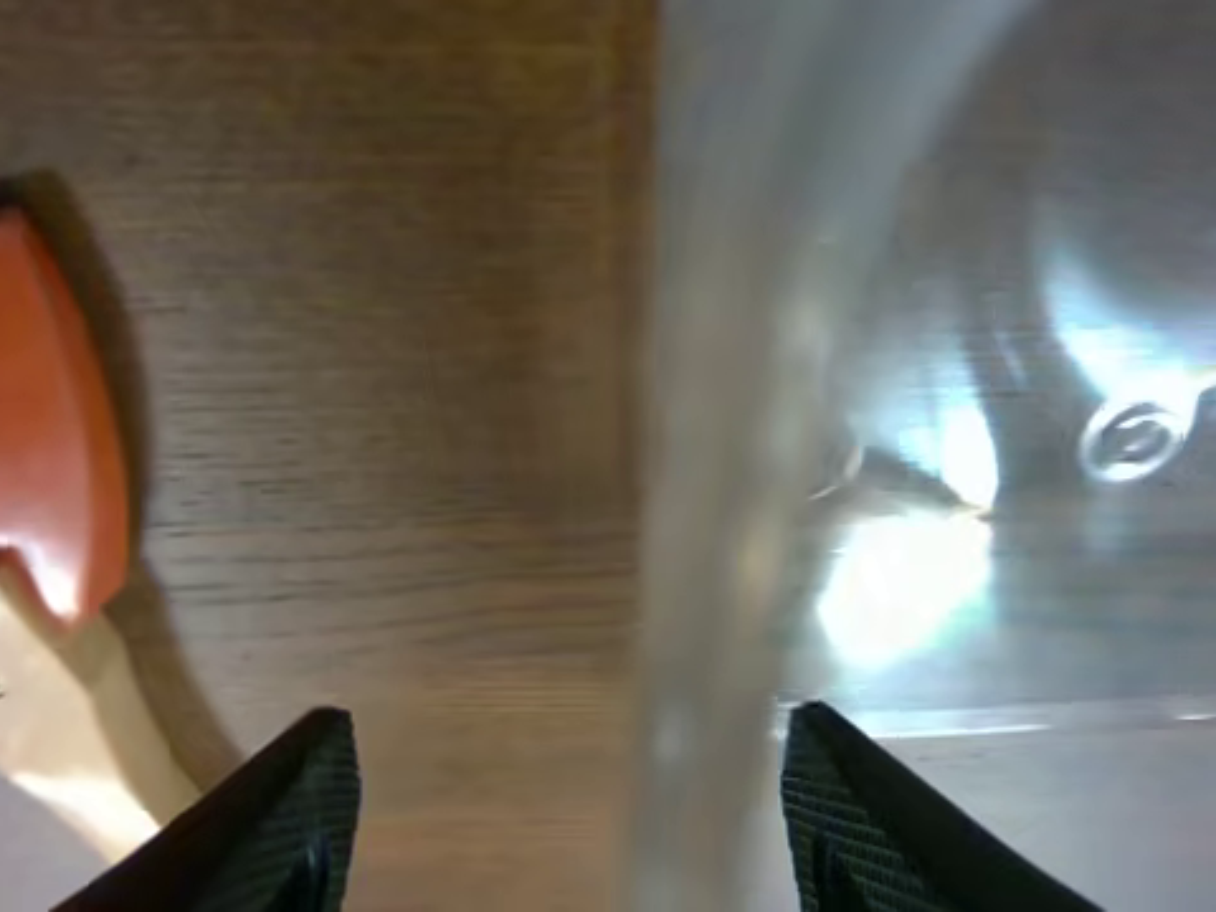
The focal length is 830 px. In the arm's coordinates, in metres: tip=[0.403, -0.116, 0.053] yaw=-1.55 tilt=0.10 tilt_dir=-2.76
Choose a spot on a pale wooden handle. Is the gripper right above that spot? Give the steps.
Pale wooden handle: pixel (21, 687)
Where the gripper would land: (562, 463)
Offset right in the picture: about -0.102 m
Offset up in the picture: about -0.039 m
Picture right, in the arm's axes = (cos(yaw), sin(yaw)) = (cos(-1.55), sin(-1.55)) = (0.021, -1.000)
Picture up, in the arm's axes = (-sin(yaw), cos(yaw)) = (1.000, 0.021)
Move = offset right * picture right + offset up * picture up = -0.102 * (0.021, -1.000) + (-0.039) * (1.000, 0.021) = (-0.041, 0.101) m
Goal = tip + move = (0.403, -0.116) + (-0.041, 0.101) = (0.362, -0.015) m
Distance to move = sqrt((-0.041)^2 + 0.101^2) = 0.109 m
Lined up (within 0.02 m)? 0.109 >= 0.02, so no
